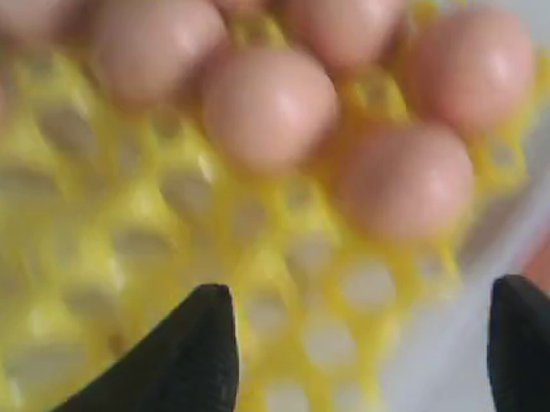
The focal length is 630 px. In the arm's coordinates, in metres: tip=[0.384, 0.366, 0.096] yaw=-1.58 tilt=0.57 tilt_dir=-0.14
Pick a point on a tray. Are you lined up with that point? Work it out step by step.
Tray: pixel (72, 253)
Where the gripper would land: (330, 311)
Offset right in the picture ≈ -0.075 m
Offset up in the picture ≈ 0.016 m
Picture right, in the arm's axes = (cos(yaw), sin(yaw)) = (cos(-1.58), sin(-1.58)) = (-0.009, -1.000)
Picture up, in the arm's axes = (-sin(yaw), cos(yaw)) = (1.000, -0.009)
Move = offset right · picture right + offset up · picture up = -0.075 · (-0.009, -1.000) + 0.016 · (1.000, -0.009) = (0.017, 0.075) m
Target = tip + move = (0.384, 0.366) + (0.017, 0.075) = (0.401, 0.441) m
Length of the move = √(0.017² + 0.075²) = 0.077 m
Lined up (within 0.02 m)? 0.077 ≥ 0.02, so no
